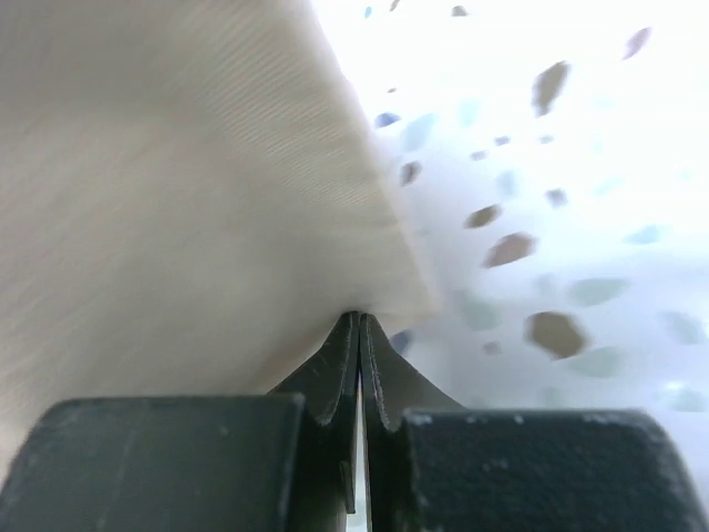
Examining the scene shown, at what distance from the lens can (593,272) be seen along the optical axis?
0.15 metres

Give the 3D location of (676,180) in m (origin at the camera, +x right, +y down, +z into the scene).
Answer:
(0.103, -0.030, 0.141)

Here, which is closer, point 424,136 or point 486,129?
point 486,129

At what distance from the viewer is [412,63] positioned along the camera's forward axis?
0.24 metres

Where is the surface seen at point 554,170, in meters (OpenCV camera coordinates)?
(0.075, -0.041, 0.171)

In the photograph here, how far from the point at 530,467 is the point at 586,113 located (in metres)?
0.17

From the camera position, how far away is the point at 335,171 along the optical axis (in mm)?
128

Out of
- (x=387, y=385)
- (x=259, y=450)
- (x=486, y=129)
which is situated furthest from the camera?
(x=486, y=129)

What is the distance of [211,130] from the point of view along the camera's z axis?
10.9 cm

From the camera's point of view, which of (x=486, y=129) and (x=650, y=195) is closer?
(x=650, y=195)

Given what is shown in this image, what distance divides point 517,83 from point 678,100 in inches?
2.56

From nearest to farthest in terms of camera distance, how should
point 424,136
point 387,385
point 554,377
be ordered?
1. point 387,385
2. point 554,377
3. point 424,136

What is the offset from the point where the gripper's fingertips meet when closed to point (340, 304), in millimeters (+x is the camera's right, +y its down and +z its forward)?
(-6, -7, 2)

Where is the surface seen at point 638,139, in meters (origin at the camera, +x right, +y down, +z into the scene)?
(0.097, -0.047, 0.152)

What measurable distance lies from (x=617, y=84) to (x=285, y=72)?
5.06 inches

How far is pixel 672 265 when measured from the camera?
13.6 cm

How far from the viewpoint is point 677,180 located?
14.1 cm

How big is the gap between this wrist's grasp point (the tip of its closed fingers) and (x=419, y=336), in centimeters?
5.5

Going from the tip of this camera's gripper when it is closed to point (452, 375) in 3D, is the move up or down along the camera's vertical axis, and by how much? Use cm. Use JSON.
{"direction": "down", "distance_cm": 2.5}

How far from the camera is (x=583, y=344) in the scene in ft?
0.49

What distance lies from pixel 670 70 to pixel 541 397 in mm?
123

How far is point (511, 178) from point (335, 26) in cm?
20.1

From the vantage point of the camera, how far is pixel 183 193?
11.3cm

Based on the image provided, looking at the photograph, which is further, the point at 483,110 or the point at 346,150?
the point at 483,110

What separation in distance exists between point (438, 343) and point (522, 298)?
4.1cm

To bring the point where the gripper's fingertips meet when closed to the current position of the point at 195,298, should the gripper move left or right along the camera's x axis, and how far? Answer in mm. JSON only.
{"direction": "left", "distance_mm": 47}

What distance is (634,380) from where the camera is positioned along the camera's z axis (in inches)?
5.37
